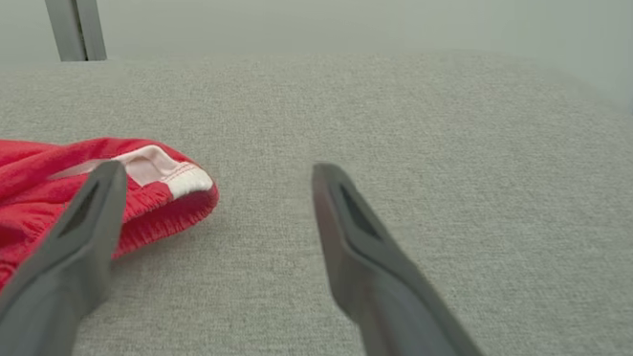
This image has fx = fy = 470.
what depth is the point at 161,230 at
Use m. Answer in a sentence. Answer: From the viewpoint of this photo, the point at 161,230 is 0.214 m away.
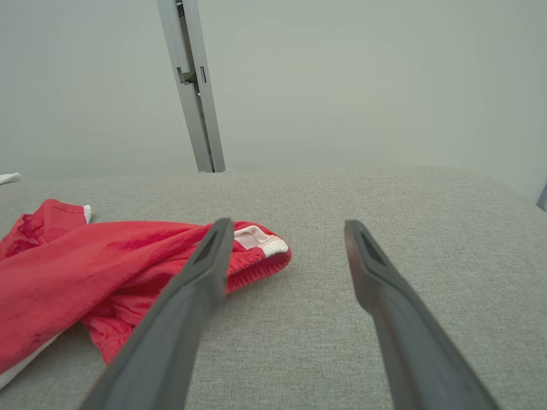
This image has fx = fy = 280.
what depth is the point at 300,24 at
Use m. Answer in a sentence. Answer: From the viewpoint of this photo, the point at 300,24 is 0.591 m away.
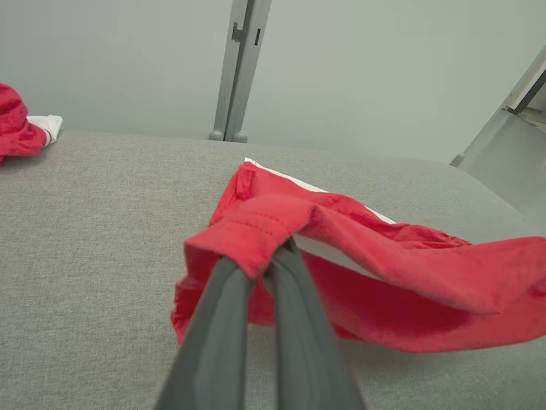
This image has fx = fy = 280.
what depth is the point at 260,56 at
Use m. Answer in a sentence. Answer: From the viewpoint of this photo, the point at 260,56 is 0.644 m away.
